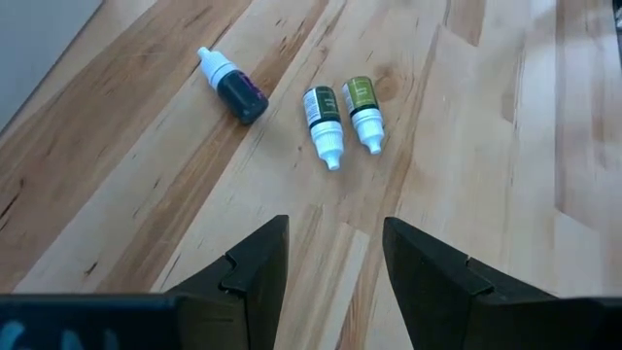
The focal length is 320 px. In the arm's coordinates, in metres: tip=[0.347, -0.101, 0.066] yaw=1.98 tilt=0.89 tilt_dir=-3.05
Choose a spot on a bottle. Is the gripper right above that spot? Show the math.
Bottle: at (245, 98)
Spot straight below the gripper: (291, 267)
Gap right in the picture ≈ -0.035 m
Gap up in the picture ≈ 0.083 m
Picture right, in the arm's axes = (cos(yaw), sin(yaw)) = (cos(1.98), sin(1.98)) = (-0.398, 0.917)
Picture up, in the arm's axes = (-sin(yaw), cos(yaw)) = (-0.917, -0.398)
Move = gap right * picture right + gap up * picture up = -0.035 * (-0.398, 0.917) + 0.083 * (-0.917, -0.398) = (-0.062, -0.065) m
Goal = tip + move = (0.347, -0.101) + (-0.062, -0.065) = (0.285, -0.166) m
Length of the move = sqrt((-0.062)^2 + (-0.065)^2) = 0.090 m
Lined up (within 0.02 m)? 0.090 >= 0.02, so no
